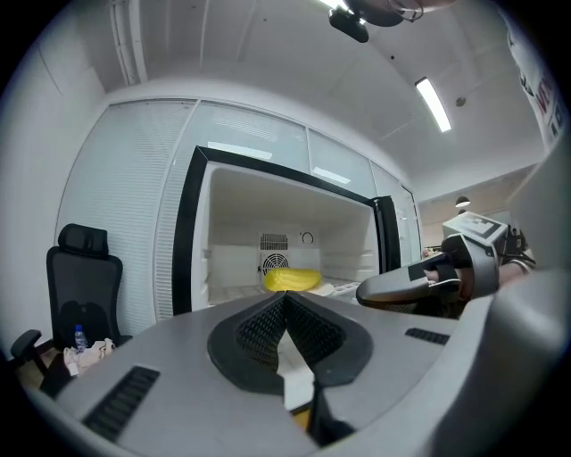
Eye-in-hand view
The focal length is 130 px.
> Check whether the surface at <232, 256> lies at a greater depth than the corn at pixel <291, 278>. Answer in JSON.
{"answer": true}
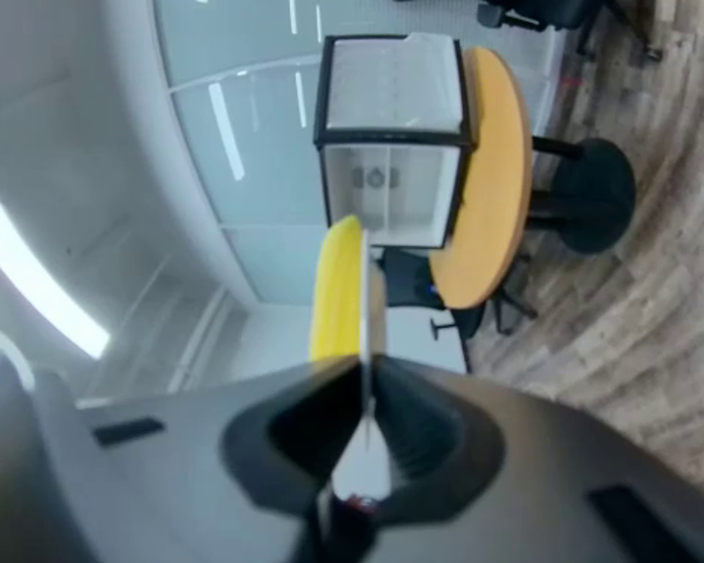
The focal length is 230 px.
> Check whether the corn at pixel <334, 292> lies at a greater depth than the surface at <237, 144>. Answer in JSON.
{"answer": false}
